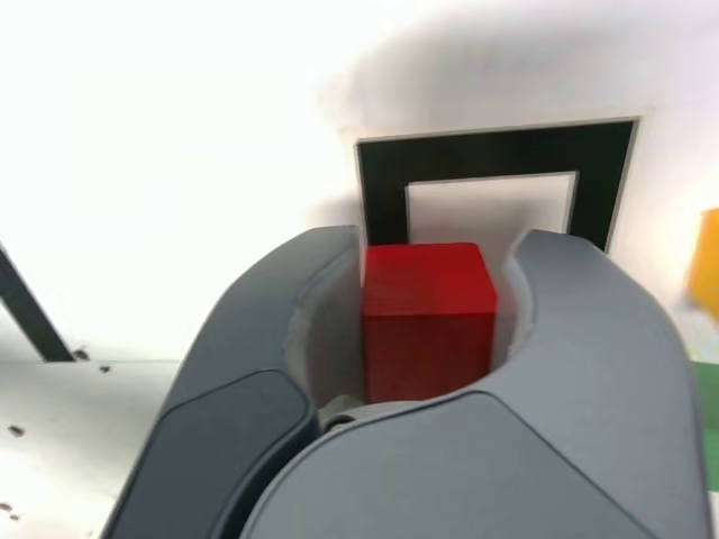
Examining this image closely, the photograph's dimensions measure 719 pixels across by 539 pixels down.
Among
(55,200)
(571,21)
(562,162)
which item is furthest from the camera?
(55,200)

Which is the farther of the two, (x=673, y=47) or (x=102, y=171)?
(x=102, y=171)

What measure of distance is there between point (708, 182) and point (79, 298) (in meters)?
0.275

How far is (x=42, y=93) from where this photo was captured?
0.528 ft

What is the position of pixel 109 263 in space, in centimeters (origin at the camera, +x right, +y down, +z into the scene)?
(-11.4, -0.3, 20.2)

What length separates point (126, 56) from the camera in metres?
0.151

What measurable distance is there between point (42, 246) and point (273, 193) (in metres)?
0.116

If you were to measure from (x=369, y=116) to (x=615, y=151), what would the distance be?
0.289 ft

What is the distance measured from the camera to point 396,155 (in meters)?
0.162

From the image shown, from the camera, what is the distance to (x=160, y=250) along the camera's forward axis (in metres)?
0.196

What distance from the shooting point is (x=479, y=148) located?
15.8 cm

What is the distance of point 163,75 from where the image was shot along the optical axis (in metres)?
0.154

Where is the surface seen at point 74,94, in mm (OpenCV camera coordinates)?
(-104, -65, 160)

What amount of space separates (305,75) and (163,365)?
0.563 feet

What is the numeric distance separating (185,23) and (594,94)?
138mm

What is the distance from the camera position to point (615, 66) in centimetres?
14.0

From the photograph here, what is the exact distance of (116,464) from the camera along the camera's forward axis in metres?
0.299

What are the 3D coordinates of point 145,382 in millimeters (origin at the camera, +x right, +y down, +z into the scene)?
(-119, 64, 247)

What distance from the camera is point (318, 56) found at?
14.6 cm

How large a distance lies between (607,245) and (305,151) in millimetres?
125

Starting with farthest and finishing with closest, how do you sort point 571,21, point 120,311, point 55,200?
point 120,311
point 55,200
point 571,21

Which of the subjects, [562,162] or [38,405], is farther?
[38,405]

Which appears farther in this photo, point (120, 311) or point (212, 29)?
point (120, 311)
